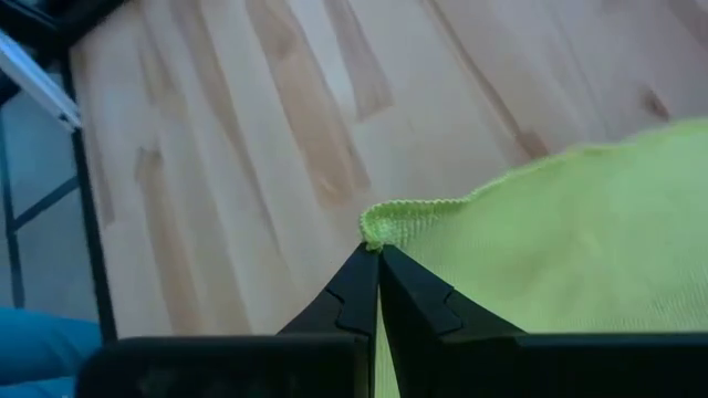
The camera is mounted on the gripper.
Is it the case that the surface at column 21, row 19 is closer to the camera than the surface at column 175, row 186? No
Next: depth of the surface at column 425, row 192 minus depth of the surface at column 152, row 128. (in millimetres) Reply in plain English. I'd say -110 millimeters.
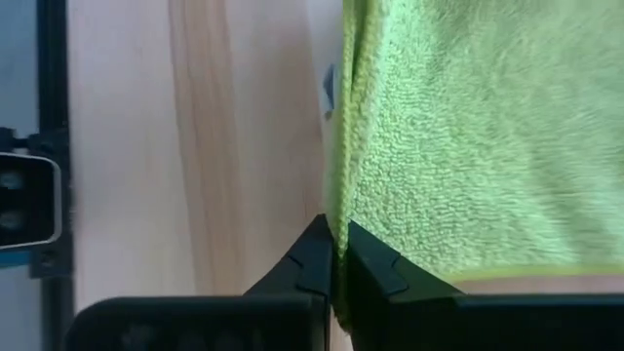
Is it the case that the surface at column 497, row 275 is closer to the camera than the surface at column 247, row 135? Yes
